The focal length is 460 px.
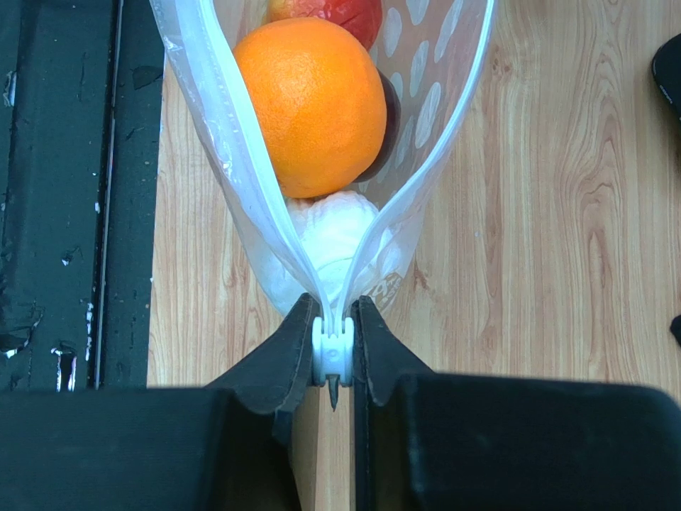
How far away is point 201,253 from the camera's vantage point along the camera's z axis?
1.108 feet

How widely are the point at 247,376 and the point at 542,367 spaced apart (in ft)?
1.146

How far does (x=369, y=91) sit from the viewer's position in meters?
0.186

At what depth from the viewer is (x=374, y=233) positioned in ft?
0.460

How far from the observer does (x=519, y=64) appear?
39.1 centimetres

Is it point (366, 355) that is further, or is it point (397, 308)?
point (397, 308)

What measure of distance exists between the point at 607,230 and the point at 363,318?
0.353 m

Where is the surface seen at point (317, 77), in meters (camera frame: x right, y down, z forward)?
(-0.009, -0.070, 0.178)

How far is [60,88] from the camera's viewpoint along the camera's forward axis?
32.8 cm

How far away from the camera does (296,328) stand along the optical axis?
0.373 ft

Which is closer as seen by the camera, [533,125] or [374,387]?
[374,387]

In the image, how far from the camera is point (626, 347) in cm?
38.7

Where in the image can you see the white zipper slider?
[333,352]

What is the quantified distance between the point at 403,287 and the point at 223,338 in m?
0.143

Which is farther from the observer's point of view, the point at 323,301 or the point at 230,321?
the point at 230,321

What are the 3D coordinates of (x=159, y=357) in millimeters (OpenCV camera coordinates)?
(-131, 74, 327)

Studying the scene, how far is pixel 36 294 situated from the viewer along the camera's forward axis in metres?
0.315

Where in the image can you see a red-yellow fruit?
(326, 15)

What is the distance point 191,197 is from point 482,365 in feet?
0.857
